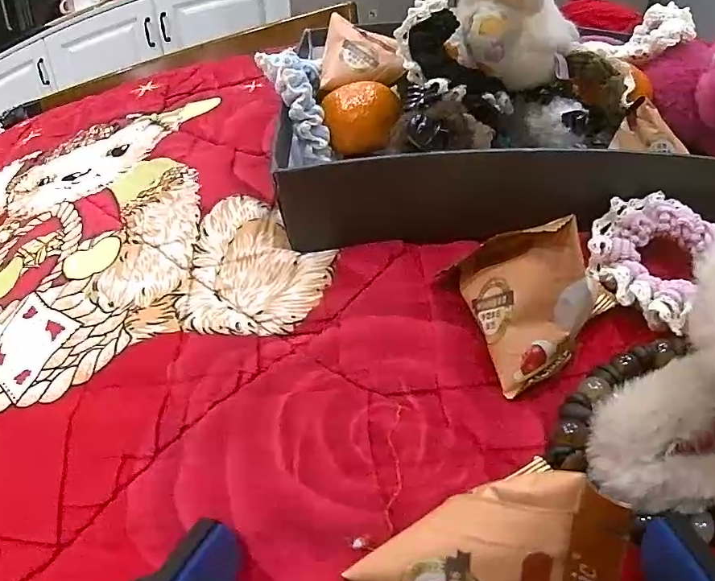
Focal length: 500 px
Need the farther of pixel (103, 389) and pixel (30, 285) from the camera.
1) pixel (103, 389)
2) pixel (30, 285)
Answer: 2)
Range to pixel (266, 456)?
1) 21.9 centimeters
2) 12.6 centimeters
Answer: 2)
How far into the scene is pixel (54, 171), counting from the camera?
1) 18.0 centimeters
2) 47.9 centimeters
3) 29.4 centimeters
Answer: 3)
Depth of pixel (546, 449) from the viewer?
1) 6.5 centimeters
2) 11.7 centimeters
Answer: 2)
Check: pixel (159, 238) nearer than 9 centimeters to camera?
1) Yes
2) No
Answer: 2)
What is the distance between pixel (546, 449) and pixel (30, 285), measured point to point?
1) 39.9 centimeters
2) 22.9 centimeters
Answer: 2)
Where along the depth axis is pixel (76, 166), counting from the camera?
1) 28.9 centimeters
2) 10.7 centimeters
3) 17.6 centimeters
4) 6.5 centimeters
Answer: 1)
